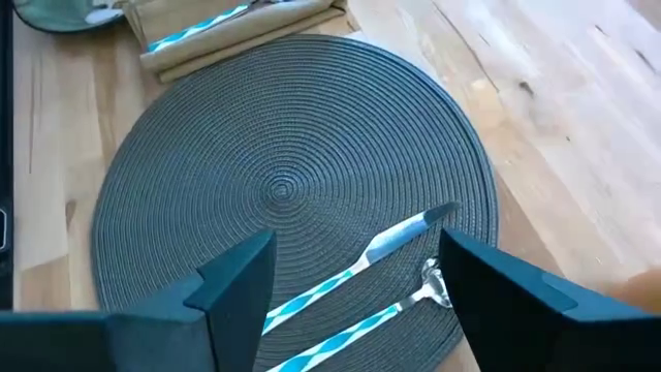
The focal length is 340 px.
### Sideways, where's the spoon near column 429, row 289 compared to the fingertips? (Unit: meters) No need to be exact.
Looks like 0.07 m right.

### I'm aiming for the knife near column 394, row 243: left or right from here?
Right for the knife near column 394, row 243.

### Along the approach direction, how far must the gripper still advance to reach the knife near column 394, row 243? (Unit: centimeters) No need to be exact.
About 15 cm, forward only.

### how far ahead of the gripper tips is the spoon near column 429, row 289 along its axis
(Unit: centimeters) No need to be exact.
The spoon near column 429, row 289 is 12 cm ahead.

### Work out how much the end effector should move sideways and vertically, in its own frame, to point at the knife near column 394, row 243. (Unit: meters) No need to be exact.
It's 0.04 m right and 0.09 m down in the gripper's frame.

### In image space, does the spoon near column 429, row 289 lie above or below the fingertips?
In the shot, the spoon near column 429, row 289 is below the fingertips.

